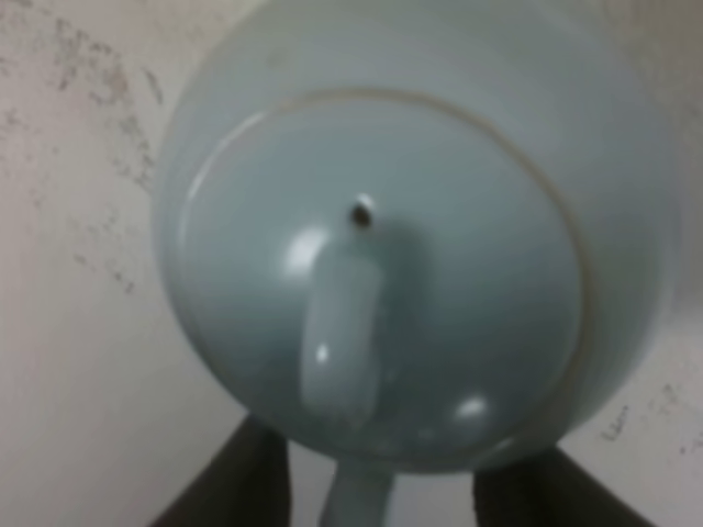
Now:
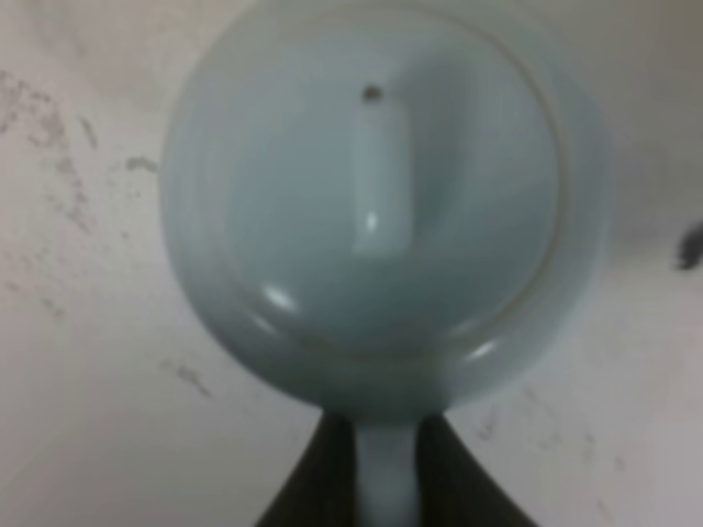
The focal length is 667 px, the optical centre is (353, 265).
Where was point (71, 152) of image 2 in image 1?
[136, 109]
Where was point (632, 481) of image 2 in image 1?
out of view
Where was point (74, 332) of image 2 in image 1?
[146, 308]
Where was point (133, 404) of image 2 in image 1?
[209, 386]
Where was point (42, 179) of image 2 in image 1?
[106, 141]
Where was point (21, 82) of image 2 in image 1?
[79, 32]
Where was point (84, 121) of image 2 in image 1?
[148, 73]
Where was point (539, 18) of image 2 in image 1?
out of view
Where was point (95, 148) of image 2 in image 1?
[161, 105]
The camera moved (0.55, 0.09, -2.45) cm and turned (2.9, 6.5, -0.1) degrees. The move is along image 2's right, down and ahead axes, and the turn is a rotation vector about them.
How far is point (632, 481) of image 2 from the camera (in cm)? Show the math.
Match in image 1: out of view, so can't triangulate
Depth: about 18.9 cm
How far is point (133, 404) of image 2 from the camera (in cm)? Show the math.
Match in image 1: (209, 386)
Lens distortion: small
Without the rotation = (209, 386) rotated by (-2.9, -6.5, 0.1) degrees = (125, 425)
Parallax in y = 425 - 404 = 21 px
Pixels from centre = 425 - 265 = 160 px
Depth = (focal length * move down - pixels from centre * move ahead) / parallax = (667 * 0.09 - 160 * (-2.45)) / 21 = (60.03 - (-392)) / 21 = 452.03 / 21 = 21.5 cm
